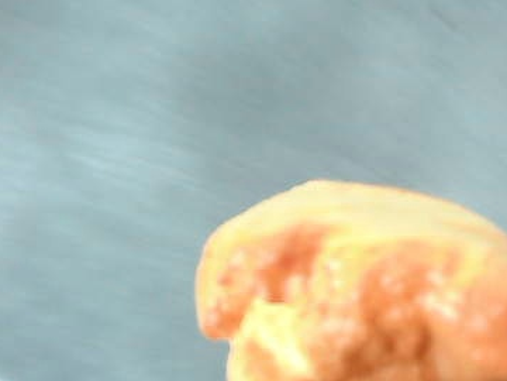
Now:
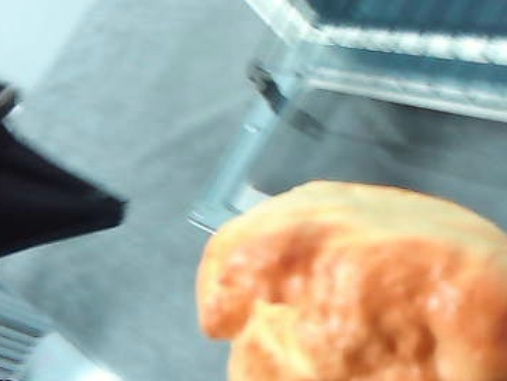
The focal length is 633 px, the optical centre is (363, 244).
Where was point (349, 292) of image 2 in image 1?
moved
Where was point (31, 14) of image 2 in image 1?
out of view
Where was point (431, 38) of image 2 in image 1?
out of view
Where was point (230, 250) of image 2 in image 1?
moved
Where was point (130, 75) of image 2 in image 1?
out of view
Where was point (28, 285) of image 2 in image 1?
out of view
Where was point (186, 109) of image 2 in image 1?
out of view
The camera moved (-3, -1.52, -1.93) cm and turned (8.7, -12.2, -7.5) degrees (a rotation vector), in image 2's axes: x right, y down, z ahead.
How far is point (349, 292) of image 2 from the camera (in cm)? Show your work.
Match in image 1: it moved, so can't triangulate
Depth ≈ 7.9 cm
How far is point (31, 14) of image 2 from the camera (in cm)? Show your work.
Match in image 1: out of view, so can't triangulate
Depth ≈ 122.8 cm
